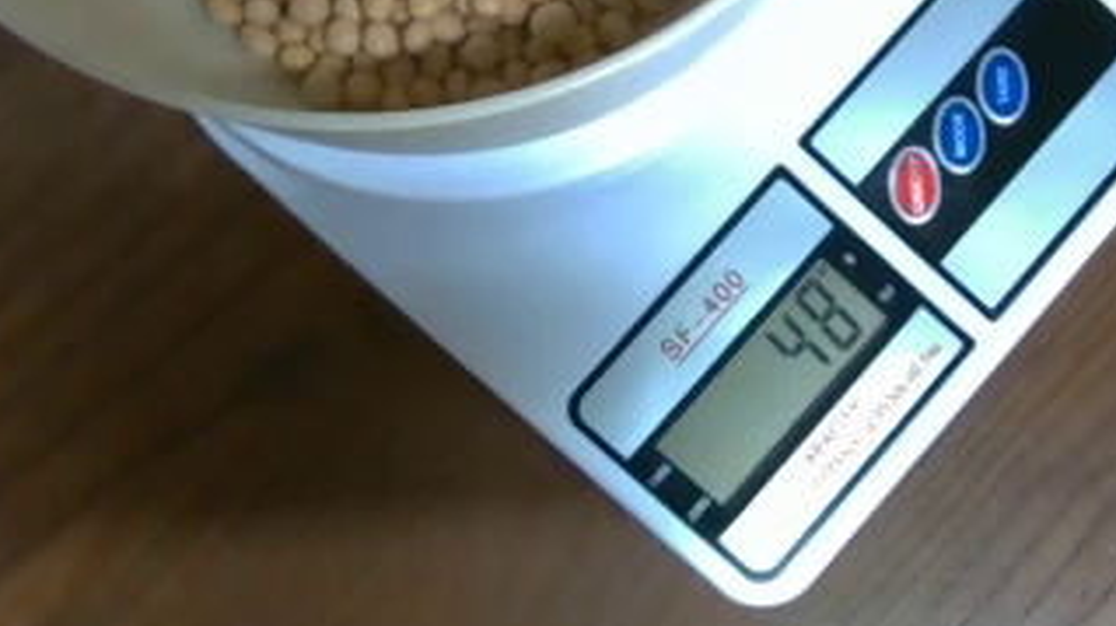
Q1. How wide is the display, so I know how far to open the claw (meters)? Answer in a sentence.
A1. For the display, the width is 0.019 metres.

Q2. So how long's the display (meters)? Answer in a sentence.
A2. The object referred to as the display is roughly 0.052 metres long.

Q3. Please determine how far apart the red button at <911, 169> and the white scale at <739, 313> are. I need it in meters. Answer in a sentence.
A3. The estimated distance from the white scale at <739, 313> to the red button at <911, 169> is 0.048 metres.

